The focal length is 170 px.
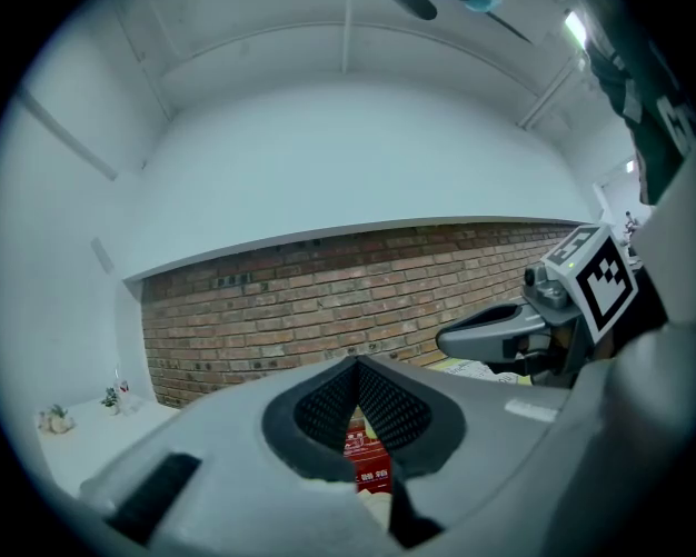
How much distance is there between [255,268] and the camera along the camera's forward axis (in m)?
0.738

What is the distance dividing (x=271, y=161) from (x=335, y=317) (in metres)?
0.804

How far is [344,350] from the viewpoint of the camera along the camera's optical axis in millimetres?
700

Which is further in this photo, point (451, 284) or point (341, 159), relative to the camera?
point (451, 284)

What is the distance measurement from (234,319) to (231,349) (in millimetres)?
144

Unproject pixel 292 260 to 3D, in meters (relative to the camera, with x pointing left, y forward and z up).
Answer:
(0.255, 0.755, 0.082)

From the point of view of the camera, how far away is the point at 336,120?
0.743 m

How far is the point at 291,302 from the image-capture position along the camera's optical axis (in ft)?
2.371

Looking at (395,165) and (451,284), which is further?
(451,284)

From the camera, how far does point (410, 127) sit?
768 millimetres

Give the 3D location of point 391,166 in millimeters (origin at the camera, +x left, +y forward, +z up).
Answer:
(-211, 704, 542)

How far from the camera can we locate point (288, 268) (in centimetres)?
74.8

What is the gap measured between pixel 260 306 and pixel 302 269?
258 mm

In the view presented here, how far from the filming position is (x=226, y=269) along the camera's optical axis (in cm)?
72.9

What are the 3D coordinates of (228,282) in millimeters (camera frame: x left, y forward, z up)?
(581, 719, -23)

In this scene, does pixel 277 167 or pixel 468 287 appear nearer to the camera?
pixel 277 167

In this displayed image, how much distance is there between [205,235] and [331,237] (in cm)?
58.6

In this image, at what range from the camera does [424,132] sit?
767 millimetres

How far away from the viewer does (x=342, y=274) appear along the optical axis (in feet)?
2.484

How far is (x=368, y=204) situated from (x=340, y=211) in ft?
0.404

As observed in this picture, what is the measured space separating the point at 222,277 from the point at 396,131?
1.221 m
